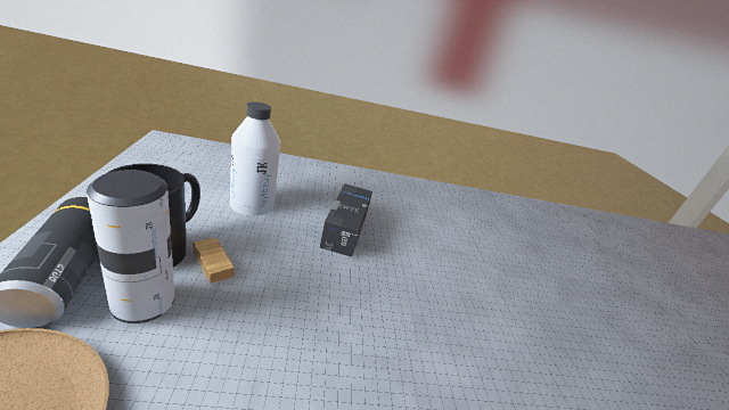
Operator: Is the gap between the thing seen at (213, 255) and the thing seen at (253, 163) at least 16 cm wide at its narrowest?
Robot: no
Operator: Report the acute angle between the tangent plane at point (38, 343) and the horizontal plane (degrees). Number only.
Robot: 24
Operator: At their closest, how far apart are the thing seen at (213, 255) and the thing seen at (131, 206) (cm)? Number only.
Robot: 4
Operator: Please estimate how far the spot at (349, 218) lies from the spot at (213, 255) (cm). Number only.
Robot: 17
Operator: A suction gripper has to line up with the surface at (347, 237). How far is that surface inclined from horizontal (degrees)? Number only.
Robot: 90
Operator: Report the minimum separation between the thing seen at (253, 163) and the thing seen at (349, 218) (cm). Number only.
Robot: 9
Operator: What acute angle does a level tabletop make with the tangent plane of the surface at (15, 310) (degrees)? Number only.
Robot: 90
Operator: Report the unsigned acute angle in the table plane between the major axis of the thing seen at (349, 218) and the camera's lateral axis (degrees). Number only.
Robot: 80
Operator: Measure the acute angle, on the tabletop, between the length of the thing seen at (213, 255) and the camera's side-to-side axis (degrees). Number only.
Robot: 52
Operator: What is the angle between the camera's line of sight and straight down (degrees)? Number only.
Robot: 60
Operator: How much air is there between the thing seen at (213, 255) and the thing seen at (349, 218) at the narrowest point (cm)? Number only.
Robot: 12
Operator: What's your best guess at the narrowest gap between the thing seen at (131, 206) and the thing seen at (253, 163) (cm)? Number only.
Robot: 16
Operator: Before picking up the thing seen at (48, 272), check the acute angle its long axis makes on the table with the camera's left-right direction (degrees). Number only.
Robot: 77
